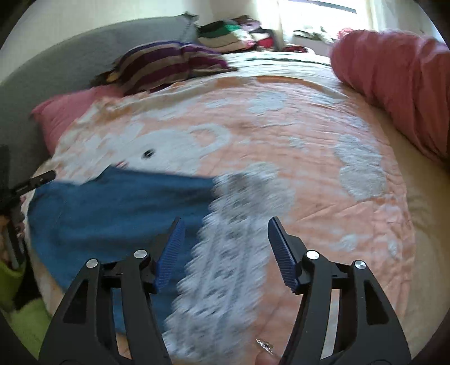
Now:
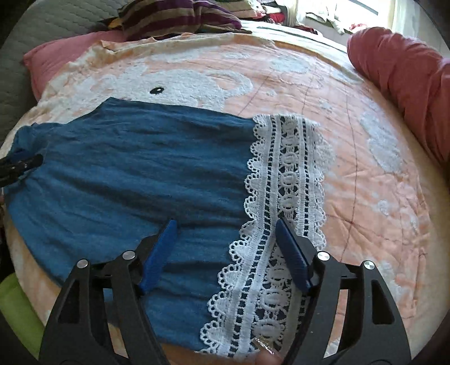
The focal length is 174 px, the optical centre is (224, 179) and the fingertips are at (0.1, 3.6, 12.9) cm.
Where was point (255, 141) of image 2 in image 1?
[213, 199]
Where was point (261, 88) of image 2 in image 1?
[236, 138]
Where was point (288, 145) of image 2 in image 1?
[240, 199]
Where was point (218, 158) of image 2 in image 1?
[187, 215]
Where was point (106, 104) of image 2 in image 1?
[107, 172]
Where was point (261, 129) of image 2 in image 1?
[217, 190]
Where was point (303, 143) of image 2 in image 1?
[253, 196]
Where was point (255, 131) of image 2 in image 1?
[212, 191]
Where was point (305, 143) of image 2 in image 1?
[254, 196]
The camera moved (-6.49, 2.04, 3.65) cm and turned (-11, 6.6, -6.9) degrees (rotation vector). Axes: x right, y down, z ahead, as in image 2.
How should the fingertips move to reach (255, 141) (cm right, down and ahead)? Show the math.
In image 1: (213, 199)
Lens distortion: small
With the camera's turn undone = (213, 199) rotated by (11, -6.6, 6.9) degrees = (192, 163)
Parallax in x = 192 - 255 = -63 px
Pixels from centre = 192 - 224 = -32 px
Depth = (focal length * move right - pixels from centre * move ahead) / parallax = (174 * (-6.49) - (-32) * 3.65) / (-63) = (-1129.26 - (-116.8)) / (-63) = -1012.46 / (-63) = 16.1 cm
Right of the camera = (x - centre x) * depth / focal length = (255 - 224) * 16.1 / 174 = 2.9 cm
Down from the camera = (y - centre y) * depth / focal length = (141 - 179) * 16.1 / 174 = -3.5 cm
From the fingertips = (right, down, depth) - fingertips = (2.9, -3.5, 16.1) - (0.1, 3.6, 12.9) = (2.8, -7.1, 3.2) cm
If I closed now, would that point be between the fingertips? no
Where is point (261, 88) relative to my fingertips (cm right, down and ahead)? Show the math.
In image 1: (236, 138)
Lens distortion: too large to triangulate
Estimated depth ≈ 25.1 cm
Right of the camera ≈ 6.0 cm
Down from the camera ≈ -14.8 cm
From the fingertips = (right, down, depth) - fingertips = (6.0, -14.8, 25.1) - (0.1, 3.6, 12.9) = (5.9, -18.4, 12.2) cm
If I closed now, would that point be between the fingertips? no
